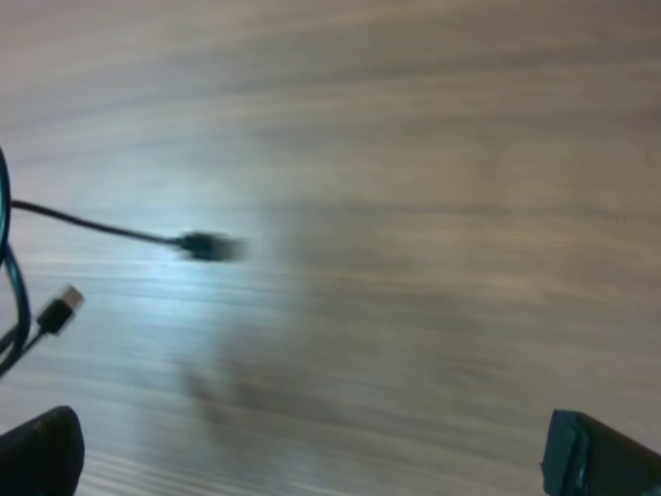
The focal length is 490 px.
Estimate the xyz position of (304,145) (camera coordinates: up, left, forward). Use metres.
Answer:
(0.073, 0.019, 0.353)

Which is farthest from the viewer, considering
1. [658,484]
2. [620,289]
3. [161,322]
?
[161,322]

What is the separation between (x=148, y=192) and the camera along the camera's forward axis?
390 mm

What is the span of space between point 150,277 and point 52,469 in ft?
0.967

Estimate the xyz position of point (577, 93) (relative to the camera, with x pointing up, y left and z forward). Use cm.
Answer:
(9.4, -14.9, 29.8)

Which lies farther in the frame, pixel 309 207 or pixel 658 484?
pixel 309 207

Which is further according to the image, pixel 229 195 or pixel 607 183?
pixel 229 195

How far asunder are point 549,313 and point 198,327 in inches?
8.77

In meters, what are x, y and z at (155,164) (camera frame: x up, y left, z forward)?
(0.068, 0.143, 0.397)

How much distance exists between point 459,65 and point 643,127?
11.8 centimetres

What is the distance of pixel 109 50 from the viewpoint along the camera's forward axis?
0.460m

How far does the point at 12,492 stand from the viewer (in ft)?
0.241

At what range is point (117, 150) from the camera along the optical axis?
16.42 inches

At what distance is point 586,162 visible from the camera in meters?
0.284

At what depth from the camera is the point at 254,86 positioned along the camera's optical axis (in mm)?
386

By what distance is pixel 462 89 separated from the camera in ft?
1.064

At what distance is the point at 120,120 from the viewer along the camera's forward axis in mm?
426

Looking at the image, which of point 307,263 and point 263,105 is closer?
point 307,263

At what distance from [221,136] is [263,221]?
0.282ft

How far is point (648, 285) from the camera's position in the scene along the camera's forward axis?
0.256 m

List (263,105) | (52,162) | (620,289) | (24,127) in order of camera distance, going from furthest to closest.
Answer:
(24,127), (52,162), (263,105), (620,289)

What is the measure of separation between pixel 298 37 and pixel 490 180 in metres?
0.195

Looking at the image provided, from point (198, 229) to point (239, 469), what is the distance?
0.555 ft
